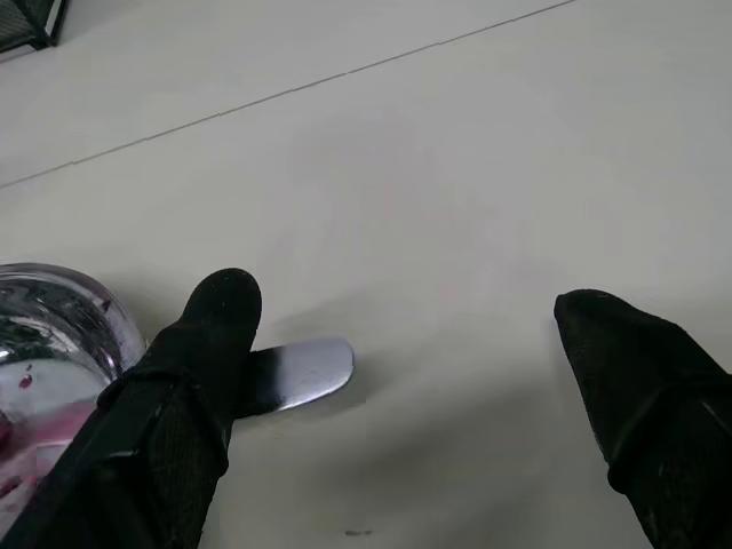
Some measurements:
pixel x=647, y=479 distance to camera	3 inches
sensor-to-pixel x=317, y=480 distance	4 inches
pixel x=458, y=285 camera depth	5 inches
